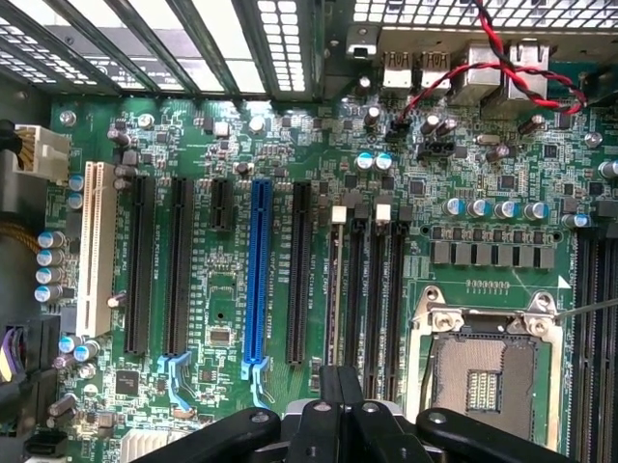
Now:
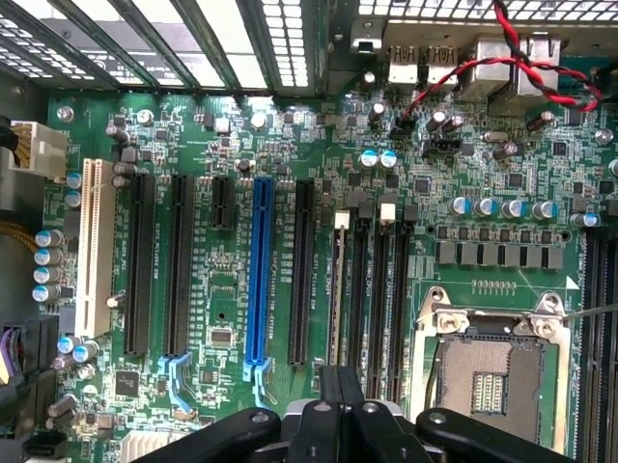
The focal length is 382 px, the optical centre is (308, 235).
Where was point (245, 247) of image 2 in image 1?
[244, 248]
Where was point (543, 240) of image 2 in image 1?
[535, 240]
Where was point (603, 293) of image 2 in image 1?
[594, 292]
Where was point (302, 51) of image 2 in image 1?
[299, 57]
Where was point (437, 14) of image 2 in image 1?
[430, 21]
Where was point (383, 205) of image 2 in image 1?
[379, 206]
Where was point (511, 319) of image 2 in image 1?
[504, 318]
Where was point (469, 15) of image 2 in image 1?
[460, 22]
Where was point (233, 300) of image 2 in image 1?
[231, 300]
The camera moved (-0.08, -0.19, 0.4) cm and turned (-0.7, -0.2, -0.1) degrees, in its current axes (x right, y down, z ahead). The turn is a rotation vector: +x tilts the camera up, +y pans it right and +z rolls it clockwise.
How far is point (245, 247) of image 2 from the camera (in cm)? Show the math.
Same point in image 1: (244, 248)
Lens distortion: small
Corrected for the turn = (244, 248) rotated by (0.7, 0.2, 0.1) degrees = (245, 243)
Disparity in y = 243 - 247 = -4 px, too small to triangulate
Estimated depth ~ 19.2 cm
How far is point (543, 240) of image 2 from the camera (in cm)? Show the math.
Same point in image 1: (535, 240)
Lens distortion: small
Corrected for the turn = (535, 240) rotated by (0.7, 0.2, 0.1) degrees = (537, 236)
Disparity in x = 537 - 543 = -6 px, too small to triangulate
Estimated depth ~ 18.6 cm
